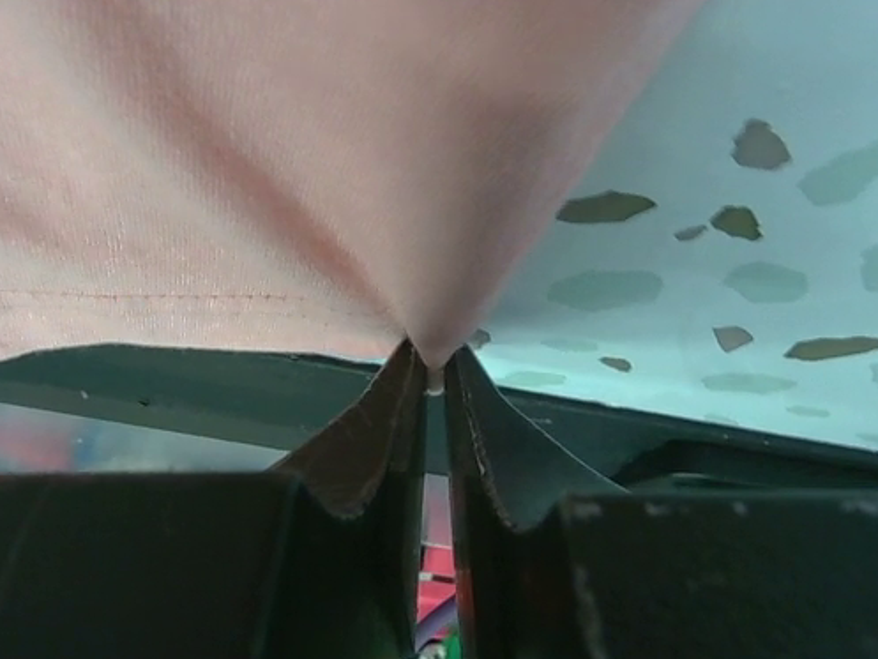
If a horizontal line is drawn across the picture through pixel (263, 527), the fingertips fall above it.
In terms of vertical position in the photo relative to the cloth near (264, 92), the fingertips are further down.
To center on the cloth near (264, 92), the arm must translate left.
